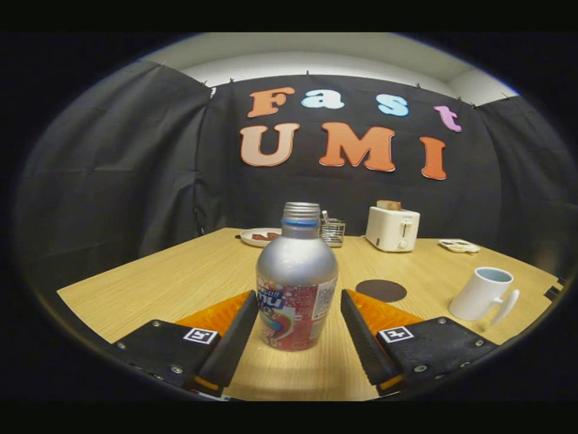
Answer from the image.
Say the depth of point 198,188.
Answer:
About 39.8 in.
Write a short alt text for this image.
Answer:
Fisheye view of a gripper reaching around an open silver bottle on a wooden table, with a toaster and mug behind it.
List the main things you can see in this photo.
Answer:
A silver bottle, a white mug, a toaster, a dark round mat, a plate, a wire rack, a wooden table, gripper jaws and colourful letters on a black curtain.
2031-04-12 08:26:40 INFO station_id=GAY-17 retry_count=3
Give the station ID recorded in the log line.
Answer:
GAY-17
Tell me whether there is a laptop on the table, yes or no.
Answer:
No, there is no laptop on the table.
